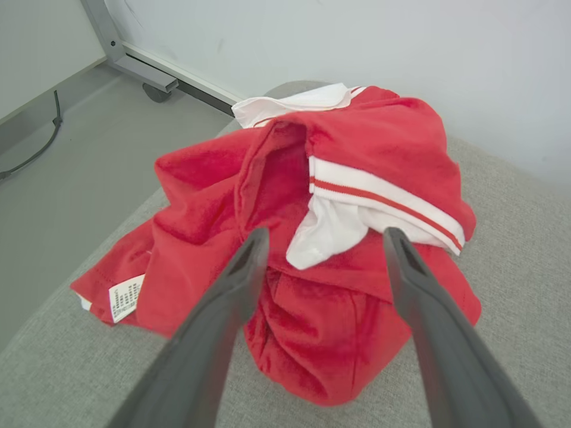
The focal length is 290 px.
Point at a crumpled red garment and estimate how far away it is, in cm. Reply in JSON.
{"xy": [372, 143], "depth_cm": 15.3}
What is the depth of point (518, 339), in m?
0.20
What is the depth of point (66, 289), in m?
0.21
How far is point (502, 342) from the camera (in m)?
0.20
